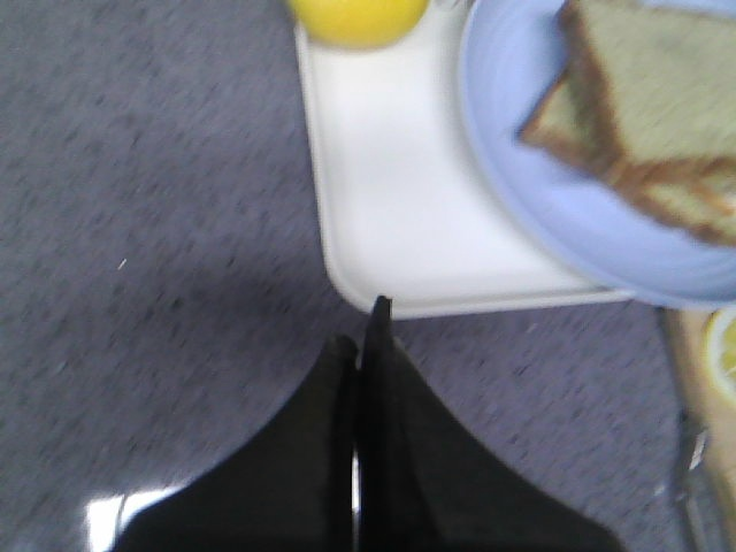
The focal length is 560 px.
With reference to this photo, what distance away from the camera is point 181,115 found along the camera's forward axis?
28.3cm

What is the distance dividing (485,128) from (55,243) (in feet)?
0.719

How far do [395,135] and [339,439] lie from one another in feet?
0.752

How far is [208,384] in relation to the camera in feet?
0.855

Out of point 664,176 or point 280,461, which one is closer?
point 280,461

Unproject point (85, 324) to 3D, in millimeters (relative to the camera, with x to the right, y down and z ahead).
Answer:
(-129, 34, 259)

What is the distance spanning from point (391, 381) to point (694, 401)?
9.98 inches

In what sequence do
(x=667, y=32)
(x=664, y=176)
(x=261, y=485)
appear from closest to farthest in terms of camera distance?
(x=261, y=485), (x=664, y=176), (x=667, y=32)

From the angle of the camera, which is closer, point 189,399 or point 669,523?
point 189,399

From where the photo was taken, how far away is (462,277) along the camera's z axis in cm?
28.5

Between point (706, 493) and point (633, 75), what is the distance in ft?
0.672

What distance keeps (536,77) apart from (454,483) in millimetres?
290

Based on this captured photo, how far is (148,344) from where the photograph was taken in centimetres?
26.1

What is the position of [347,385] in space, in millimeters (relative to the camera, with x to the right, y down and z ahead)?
(-4, 26, 107)

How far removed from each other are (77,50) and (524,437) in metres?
0.291

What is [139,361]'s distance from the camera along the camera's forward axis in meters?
0.259

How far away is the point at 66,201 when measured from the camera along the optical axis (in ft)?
0.876

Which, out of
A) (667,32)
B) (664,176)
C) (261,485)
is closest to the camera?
(261,485)

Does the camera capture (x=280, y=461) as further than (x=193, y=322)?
No

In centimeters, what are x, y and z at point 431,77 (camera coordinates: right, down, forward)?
(3.4, -9.4, 30.8)

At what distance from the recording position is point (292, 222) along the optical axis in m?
0.280

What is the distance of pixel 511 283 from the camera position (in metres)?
0.288

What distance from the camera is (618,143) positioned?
0.244 m
